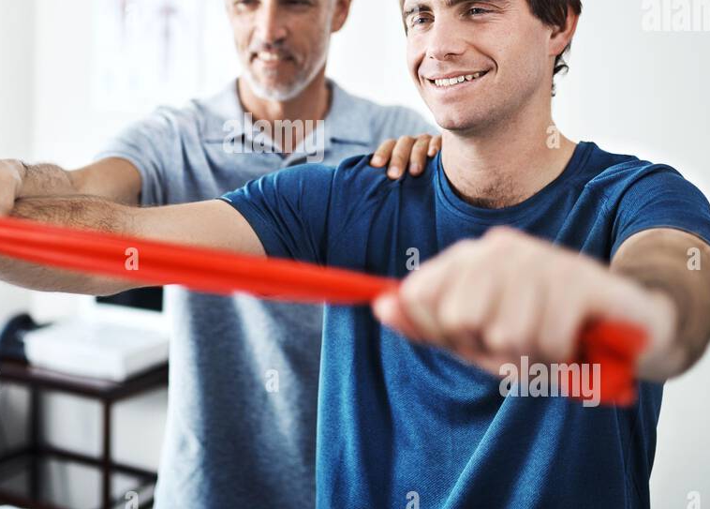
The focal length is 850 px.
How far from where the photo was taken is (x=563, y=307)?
0.68 metres

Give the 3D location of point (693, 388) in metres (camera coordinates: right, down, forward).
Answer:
(0.79, 0.31, 2.12)

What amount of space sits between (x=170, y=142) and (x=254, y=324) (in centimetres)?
40

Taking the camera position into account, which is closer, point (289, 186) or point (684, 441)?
point (289, 186)

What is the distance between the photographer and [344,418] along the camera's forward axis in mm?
1321

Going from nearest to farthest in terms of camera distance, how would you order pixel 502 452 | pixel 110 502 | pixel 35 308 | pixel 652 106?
pixel 502 452 < pixel 652 106 < pixel 110 502 < pixel 35 308

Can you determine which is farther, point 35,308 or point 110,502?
point 35,308

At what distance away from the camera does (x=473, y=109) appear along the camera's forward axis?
1.21 meters

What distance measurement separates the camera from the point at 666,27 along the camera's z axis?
79.0 inches

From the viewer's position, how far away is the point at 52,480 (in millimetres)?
3333

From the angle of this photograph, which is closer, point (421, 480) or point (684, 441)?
point (421, 480)

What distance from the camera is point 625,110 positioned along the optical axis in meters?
2.08

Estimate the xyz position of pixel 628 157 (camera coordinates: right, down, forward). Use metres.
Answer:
(0.39, -0.14, 1.24)

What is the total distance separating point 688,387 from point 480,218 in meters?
1.13

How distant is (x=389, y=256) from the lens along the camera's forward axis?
1.32 meters

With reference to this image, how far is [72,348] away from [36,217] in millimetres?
1680

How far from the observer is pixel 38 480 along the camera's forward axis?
10.9ft

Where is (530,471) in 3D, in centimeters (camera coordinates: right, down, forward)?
(23, 29, 120)

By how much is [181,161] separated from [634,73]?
1112 mm

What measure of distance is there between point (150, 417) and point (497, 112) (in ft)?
7.26

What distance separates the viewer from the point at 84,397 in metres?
2.79

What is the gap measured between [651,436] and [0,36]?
264 cm

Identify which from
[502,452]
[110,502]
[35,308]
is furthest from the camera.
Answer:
[35,308]
